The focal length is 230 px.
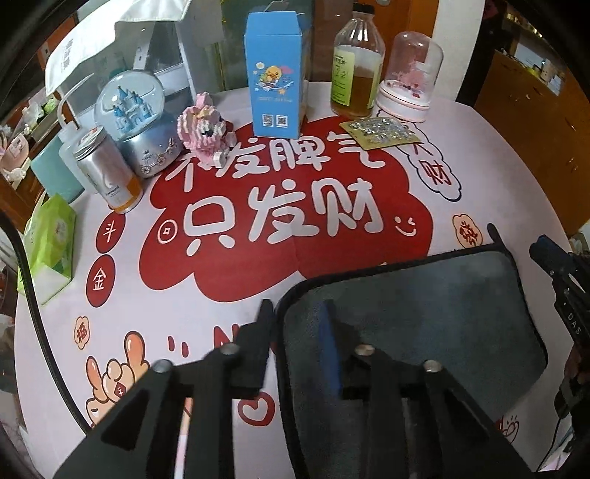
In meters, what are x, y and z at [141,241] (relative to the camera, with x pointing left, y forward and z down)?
(0.171, 0.214, -0.009)

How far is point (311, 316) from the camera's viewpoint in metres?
0.18

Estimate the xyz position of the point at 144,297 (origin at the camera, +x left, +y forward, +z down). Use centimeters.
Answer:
(14.6, 18.5, 4.7)

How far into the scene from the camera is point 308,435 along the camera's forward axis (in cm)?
13.1

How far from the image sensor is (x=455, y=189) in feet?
0.82

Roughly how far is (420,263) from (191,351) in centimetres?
22.3

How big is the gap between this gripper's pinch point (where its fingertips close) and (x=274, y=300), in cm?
5.8

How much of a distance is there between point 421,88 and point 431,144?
0.398ft

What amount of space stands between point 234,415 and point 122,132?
32.8 centimetres

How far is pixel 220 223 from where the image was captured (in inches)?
8.76

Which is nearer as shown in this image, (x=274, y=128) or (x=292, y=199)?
(x=292, y=199)

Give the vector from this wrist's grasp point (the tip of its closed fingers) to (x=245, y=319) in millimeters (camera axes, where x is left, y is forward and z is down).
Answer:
(39, 48, 23)

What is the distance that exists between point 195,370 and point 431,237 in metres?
0.24

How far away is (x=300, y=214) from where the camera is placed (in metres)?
0.23

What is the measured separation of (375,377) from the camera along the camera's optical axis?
64 mm

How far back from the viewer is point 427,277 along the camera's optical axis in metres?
0.19

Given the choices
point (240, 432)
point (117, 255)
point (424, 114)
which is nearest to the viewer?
point (240, 432)

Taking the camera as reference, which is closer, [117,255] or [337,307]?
[337,307]

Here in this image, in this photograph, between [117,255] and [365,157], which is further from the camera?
[365,157]

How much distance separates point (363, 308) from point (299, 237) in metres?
0.09

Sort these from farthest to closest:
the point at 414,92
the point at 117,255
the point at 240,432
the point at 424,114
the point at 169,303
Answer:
the point at 424,114
the point at 414,92
the point at 117,255
the point at 169,303
the point at 240,432

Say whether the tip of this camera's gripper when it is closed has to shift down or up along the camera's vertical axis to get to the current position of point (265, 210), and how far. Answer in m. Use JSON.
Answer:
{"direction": "up", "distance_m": 0.075}

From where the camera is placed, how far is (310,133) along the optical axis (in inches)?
11.55

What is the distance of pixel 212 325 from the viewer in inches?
6.92

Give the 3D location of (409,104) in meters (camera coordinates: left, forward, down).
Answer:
(-0.202, 0.296, -0.254)

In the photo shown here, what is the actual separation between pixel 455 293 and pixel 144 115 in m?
0.41

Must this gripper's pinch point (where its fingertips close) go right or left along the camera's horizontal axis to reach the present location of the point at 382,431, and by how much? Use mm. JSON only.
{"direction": "right", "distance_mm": 24}
